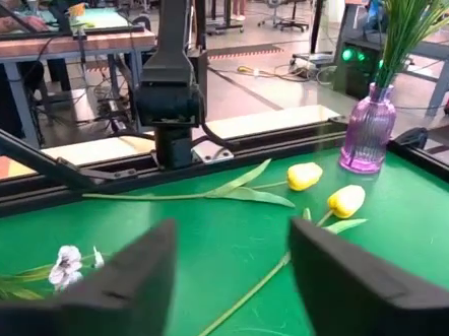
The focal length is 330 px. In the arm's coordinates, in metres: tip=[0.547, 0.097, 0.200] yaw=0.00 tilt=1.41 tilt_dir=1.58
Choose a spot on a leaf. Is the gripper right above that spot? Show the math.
Leaf: pixel (222, 191)
Going straight down, the gripper lands: below the picture
Offset right in the picture ≈ 0.015 m
Offset up in the picture ≈ 0.314 m
Picture right, in the arm's axes = (cos(yaw), sin(yaw)) = (cos(0.00), sin(0.00)) = (1.000, 0.000)
Picture up, in the arm's axes = (-sin(yaw), cos(yaw)) = (0.000, 1.000)
Move = offset right * picture right + offset up * picture up = 0.015 * (1.000, 0.000) + 0.314 * (0.000, 1.000) = (0.015, 0.314) m
Target = tip + move = (0.547, 0.097) + (0.015, 0.314) = (0.562, 0.411) m
Length of the move = sqrt(0.015^2 + 0.314^2) = 0.314 m
Lined up (within 0.02 m)? 0.314 >= 0.02, so no
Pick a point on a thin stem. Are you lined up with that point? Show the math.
Thin stem: pixel (225, 318)
Going straight down, the gripper lands: below the picture
Offset right in the picture ≈ 0.004 m
Offset up in the picture ≈ 0.114 m
Picture right, in the arm's axes = (cos(yaw), sin(yaw)) = (cos(0.00), sin(0.00)) = (1.000, 0.000)
Picture up, in the arm's axes = (-sin(yaw), cos(yaw)) = (0.000, 1.000)
Move = offset right * picture right + offset up * picture up = 0.004 * (1.000, 0.000) + 0.114 * (0.000, 1.000) = (0.004, 0.114) m
Target = tip + move = (0.547, 0.097) + (0.004, 0.114) = (0.551, 0.211) m
Length of the move = sqrt(0.004^2 + 0.114^2) = 0.114 m
Lined up (within 0.02 m)? 0.114 >= 0.02, so no
